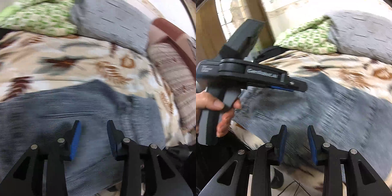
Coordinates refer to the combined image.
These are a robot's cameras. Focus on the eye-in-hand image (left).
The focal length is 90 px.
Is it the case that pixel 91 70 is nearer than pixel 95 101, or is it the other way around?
pixel 95 101

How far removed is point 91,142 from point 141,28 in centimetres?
75.2

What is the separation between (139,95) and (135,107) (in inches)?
4.33

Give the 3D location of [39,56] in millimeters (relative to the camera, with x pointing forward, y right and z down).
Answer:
(236, -185, -135)

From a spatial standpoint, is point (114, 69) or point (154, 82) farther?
point (154, 82)

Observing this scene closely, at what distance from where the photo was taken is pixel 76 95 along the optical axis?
0.18 meters

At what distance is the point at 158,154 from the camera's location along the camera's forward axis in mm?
54

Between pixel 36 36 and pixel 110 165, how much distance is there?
53.2cm

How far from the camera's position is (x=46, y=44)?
0.871ft

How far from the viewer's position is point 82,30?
38.6 cm

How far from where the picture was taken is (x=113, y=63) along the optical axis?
0.37 meters

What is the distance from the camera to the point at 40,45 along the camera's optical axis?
0.25m

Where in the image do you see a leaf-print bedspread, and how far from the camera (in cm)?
(68, 72), 24.9 cm

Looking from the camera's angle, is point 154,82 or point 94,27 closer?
point 94,27

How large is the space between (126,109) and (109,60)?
25.4 centimetres

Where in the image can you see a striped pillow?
(181, 90)

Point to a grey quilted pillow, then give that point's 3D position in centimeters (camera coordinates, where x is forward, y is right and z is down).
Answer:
(113, 22), at (40.8, 9.6, -44.0)

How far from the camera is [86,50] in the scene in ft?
1.16

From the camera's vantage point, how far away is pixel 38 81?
195mm

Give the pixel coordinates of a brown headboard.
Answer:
[189,49]

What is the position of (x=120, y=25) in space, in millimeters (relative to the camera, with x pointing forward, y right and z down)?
(432, 146, -445)

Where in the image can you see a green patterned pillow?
(37,19)
